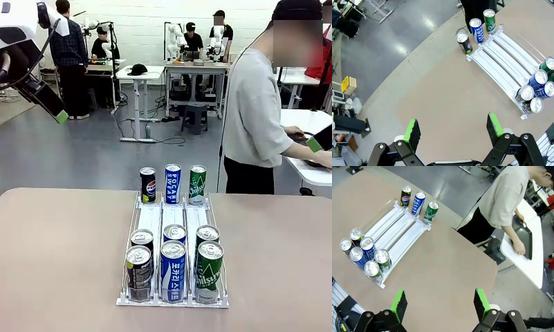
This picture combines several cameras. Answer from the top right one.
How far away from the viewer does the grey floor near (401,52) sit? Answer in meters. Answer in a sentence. The range from the camera to the grey floor near (401,52) is 1.977 m.
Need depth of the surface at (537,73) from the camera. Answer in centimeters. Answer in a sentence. In camera coordinates, the surface at (537,73) has a depth of 33.4 cm.
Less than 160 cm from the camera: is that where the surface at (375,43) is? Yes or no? No.
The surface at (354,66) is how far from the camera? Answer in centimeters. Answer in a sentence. The estimated depth of the surface at (354,66) from the camera is 255.2 cm.
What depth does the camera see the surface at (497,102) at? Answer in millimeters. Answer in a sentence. In this image, the depth of the surface at (497,102) is roughly 496 mm.
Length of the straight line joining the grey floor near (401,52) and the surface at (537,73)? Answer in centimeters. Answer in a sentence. A string stretched from the grey floor near (401,52) to the surface at (537,73) would measure 199.2 cm.
